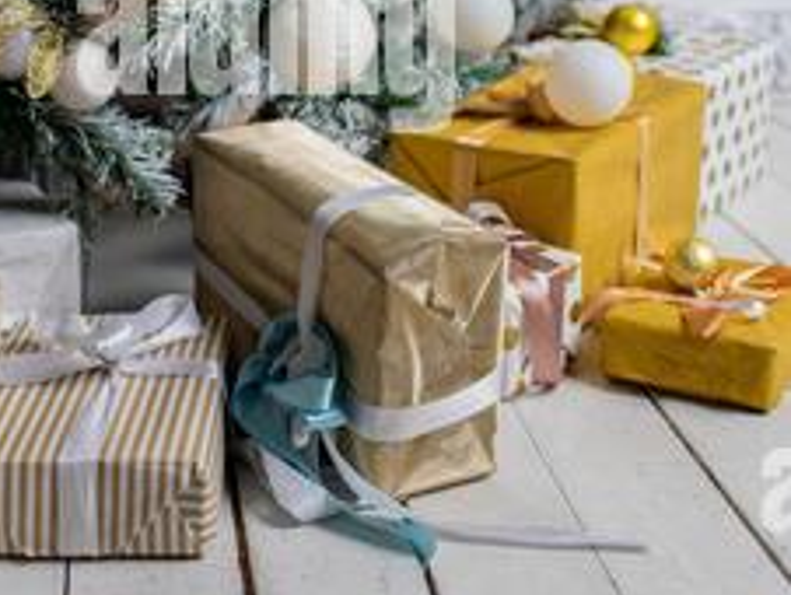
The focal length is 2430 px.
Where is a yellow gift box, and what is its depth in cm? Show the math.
Pixel: (575, 173)
Edges: (390, 166), (698, 180)
Size in the image = sqrt((698 - 390)^2 + (180 - 166)^2) = 308 px
Real size ≈ 29.5 cm
Depth = focal length * real size / size in the image = 2430 * 29.5 / 308 = 232.7 cm
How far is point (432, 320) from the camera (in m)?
1.903
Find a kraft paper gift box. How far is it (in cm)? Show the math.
Pixel: (365, 292)
Edges: (218, 134), (491, 470)
Size in the image = sqrt((491 - 218)^2 + (470 - 134)^2) = 433 px
Real size ≈ 34.4 cm
Depth = focal length * real size / size in the image = 2430 * 34.4 / 433 = 193.1 cm
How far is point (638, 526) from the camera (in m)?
1.923
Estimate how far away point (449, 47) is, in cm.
252.4
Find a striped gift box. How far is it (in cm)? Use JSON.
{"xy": [92, 463], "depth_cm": 183.0}
